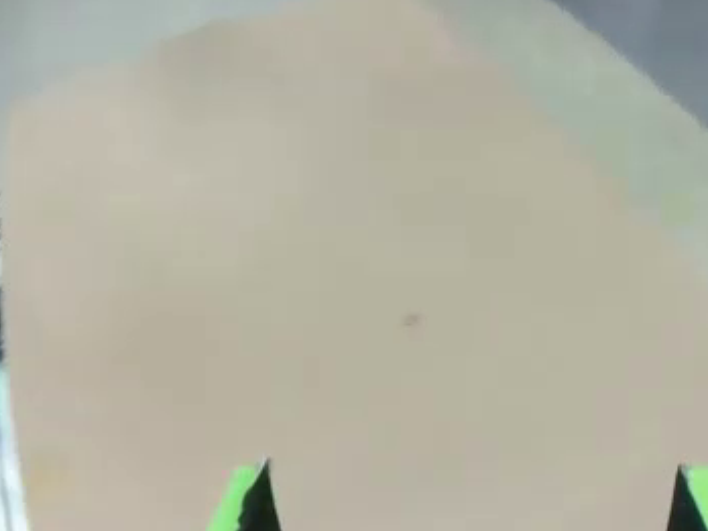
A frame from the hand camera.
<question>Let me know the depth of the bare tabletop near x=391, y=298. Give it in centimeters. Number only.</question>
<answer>61.7</answer>
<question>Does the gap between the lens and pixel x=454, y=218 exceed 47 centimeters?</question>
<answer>Yep.</answer>
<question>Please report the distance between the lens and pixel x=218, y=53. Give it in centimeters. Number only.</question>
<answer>91.8</answer>
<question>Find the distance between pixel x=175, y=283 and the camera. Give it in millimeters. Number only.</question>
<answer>662</answer>
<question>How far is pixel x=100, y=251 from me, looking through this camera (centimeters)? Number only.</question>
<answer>70.8</answer>
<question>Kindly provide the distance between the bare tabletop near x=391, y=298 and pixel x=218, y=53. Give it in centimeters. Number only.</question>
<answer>47.8</answer>
